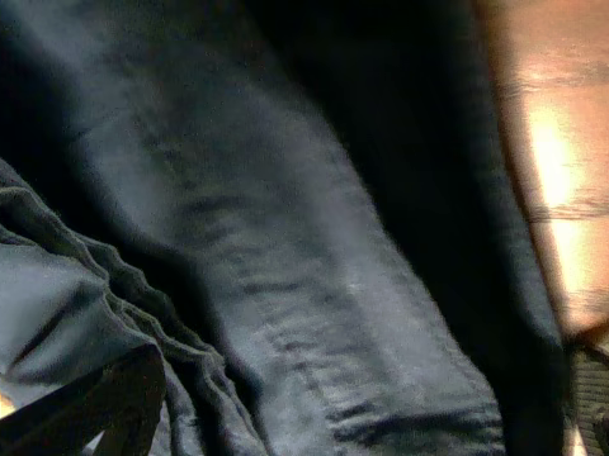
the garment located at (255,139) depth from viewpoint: 0.088 metres
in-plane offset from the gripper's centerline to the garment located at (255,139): left by 0.023 metres; up by 0.051 metres
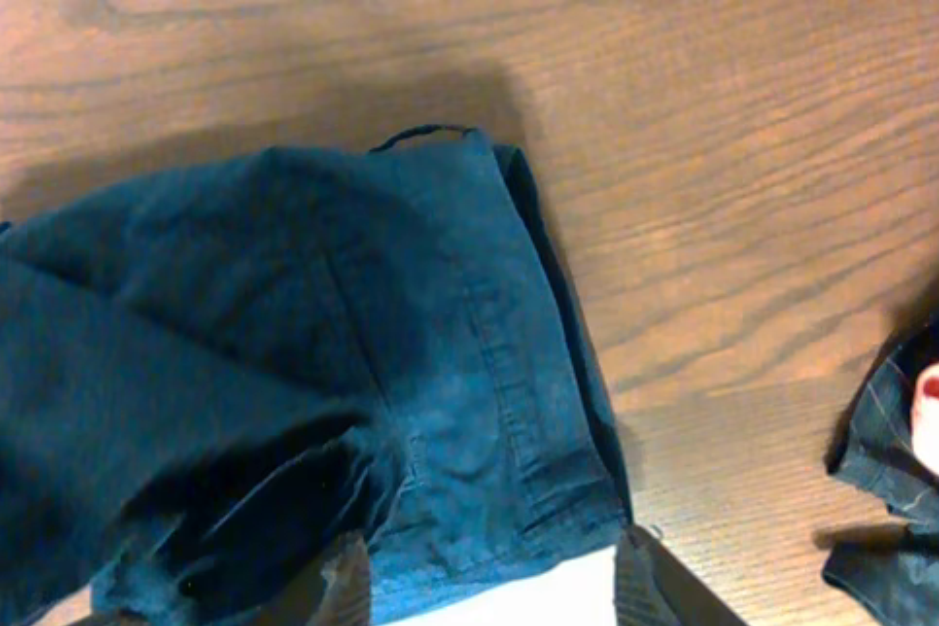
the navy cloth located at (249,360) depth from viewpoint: 0.289 metres
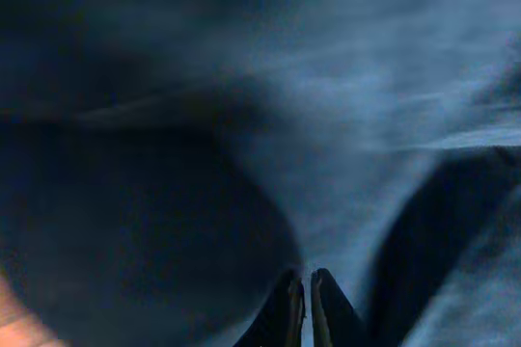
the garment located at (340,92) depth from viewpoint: 0.144 metres
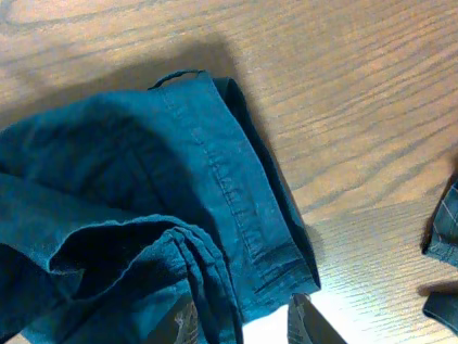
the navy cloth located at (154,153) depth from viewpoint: 0.292 metres
